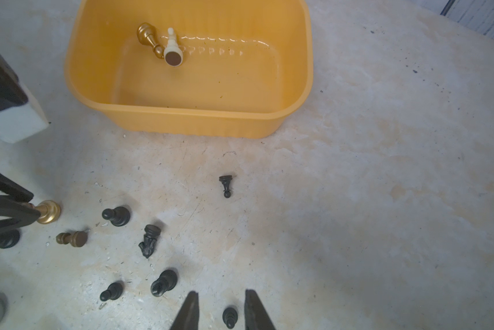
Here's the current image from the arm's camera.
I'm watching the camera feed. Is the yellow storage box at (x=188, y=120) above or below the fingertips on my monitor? above
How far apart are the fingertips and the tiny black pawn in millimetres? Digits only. 122
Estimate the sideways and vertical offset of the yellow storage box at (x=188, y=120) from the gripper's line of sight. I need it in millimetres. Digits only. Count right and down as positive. -36, -52
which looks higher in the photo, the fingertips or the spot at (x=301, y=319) the fingertips
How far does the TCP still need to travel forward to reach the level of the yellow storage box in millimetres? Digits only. 135
